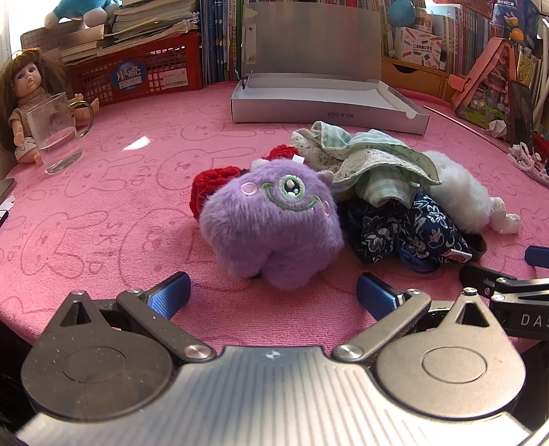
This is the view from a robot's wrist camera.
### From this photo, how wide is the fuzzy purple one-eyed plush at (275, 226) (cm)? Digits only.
7.3

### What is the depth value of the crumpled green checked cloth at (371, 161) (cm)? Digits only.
14.7

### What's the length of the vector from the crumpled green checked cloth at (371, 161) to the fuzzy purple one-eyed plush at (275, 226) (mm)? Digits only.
73

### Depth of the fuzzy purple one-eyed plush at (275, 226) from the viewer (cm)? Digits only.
12.7

